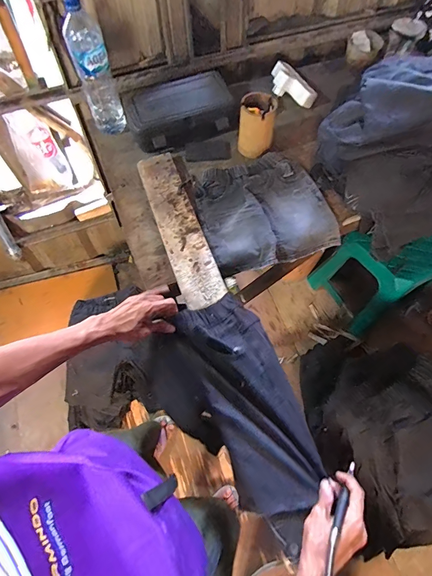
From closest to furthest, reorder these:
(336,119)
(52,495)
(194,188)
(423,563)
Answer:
(52,495) → (336,119) → (194,188) → (423,563)

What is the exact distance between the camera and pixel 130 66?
1.03m

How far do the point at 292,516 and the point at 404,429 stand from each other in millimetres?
549

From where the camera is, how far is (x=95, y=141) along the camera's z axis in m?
1.13

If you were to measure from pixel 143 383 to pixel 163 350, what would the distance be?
0.17 metres

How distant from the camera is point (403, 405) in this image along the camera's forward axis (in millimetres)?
956

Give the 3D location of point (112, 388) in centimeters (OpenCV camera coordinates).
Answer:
(-40.0, 38.8, 132.1)

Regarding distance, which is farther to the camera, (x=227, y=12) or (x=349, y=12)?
(x=349, y=12)

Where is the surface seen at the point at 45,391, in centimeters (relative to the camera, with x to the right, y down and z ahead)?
(-75.9, 46.0, 151.2)

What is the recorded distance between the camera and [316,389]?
58.91 inches

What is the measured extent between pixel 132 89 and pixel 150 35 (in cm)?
18.0

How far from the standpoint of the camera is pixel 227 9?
3.444 feet

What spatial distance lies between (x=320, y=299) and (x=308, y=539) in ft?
4.39

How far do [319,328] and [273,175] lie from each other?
3.116ft

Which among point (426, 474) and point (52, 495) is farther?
point (426, 474)

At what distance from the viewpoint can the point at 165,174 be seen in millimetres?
928

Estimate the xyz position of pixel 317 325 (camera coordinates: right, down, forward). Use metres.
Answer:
(0.497, 0.183, 1.667)

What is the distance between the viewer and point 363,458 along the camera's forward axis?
3.297ft

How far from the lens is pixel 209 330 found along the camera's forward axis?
26.32 inches

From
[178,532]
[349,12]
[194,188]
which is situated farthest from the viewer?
[349,12]

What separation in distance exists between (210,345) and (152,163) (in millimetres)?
572

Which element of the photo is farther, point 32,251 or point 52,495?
point 32,251

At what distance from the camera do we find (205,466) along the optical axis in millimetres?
1434
